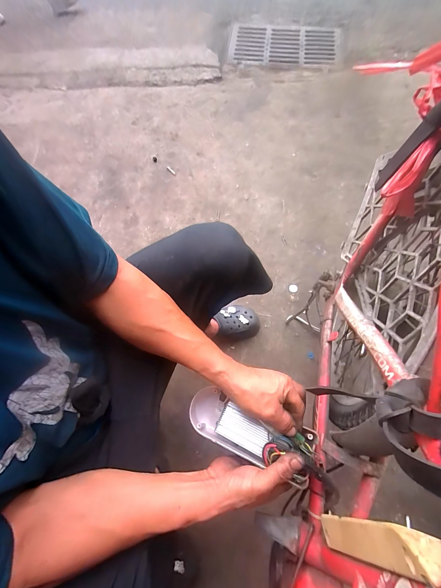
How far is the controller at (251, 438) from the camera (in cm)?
37.0
